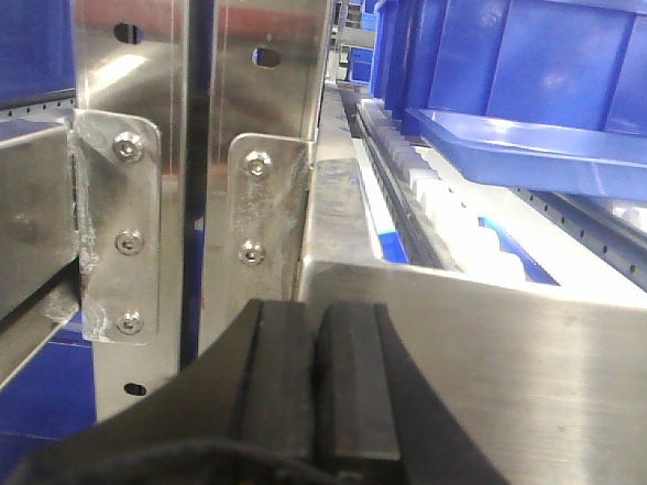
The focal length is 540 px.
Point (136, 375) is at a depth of 11.9 inches.
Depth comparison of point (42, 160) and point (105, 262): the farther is point (105, 262).
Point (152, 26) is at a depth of 8.7 inches.
